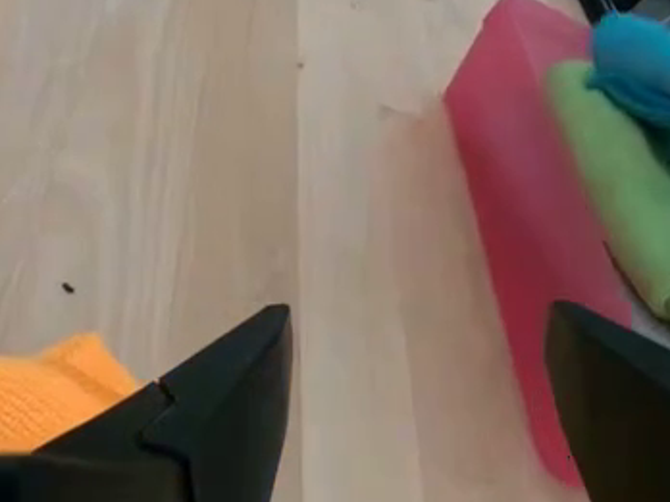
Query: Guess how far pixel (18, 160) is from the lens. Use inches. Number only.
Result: 8.3
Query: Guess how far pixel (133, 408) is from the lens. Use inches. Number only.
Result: 2.7
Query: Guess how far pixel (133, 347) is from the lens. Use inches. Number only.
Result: 7.8
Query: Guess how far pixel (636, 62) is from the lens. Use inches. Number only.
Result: 10.1
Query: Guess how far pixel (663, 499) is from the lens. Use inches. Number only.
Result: 2.9
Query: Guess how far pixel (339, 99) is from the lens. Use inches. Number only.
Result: 12.5
